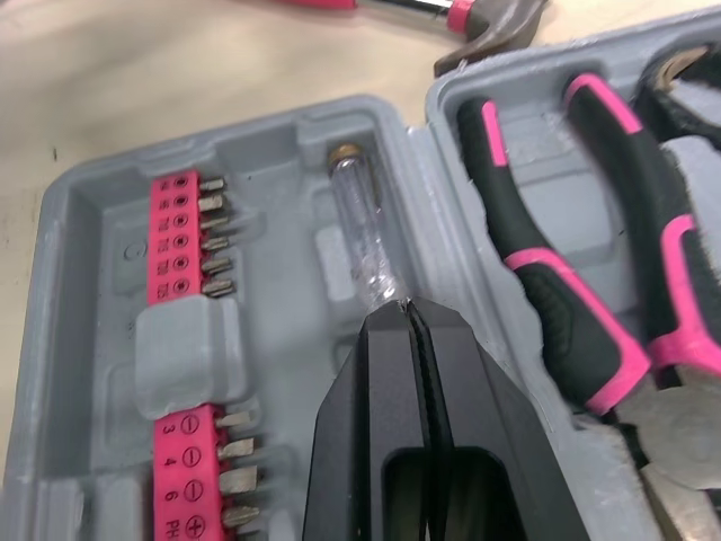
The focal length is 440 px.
* **the point at (279, 469)/the point at (435, 401) closer to camera:** The point at (435, 401).
* **the point at (206, 105)-the point at (284, 331) closer to camera:** The point at (284, 331).
* **the point at (394, 258) range from camera:** 13.2 cm.
* **viewer distance to the point at (617, 129):** 13.3 cm.
